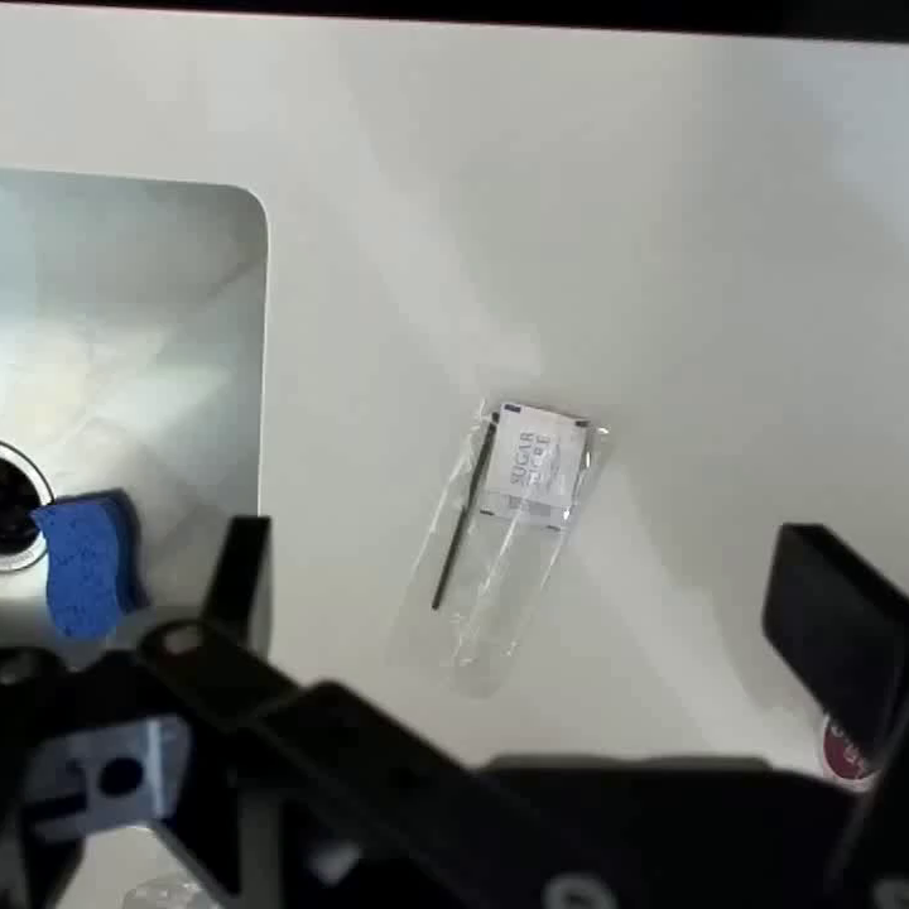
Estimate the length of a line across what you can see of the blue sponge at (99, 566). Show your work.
Real size ≈ 7.4 cm
Opposite edges: (47, 575), (136, 560)
Apparent size = √((136 - 47)² + (575 - 560)²) = 90 px
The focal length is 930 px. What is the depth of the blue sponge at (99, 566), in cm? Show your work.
Depth = focal length · real size / apparent size = 930 · 7.4 / 90 = 76.5 cm
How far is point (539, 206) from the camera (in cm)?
44.5
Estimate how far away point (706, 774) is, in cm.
9.6
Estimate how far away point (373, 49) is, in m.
0.44
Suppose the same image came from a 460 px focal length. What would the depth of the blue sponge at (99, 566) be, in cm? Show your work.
Depth = focal length · real size / apparent size = 460 · 7.4 / 90 = 37.8 cm
